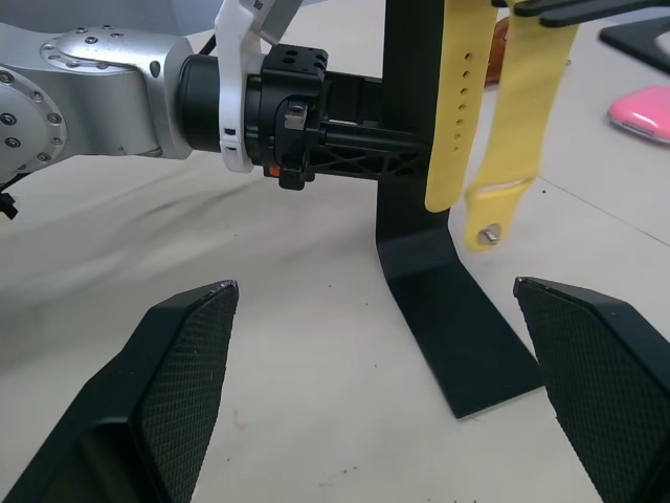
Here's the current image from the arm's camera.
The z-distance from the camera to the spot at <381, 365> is 0.220m.
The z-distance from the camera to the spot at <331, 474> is 0.183m.
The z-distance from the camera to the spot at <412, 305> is 0.245m.
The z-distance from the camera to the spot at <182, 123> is 0.205m.
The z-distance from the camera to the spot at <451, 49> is 0.146m.
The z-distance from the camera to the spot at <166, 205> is 0.330m.
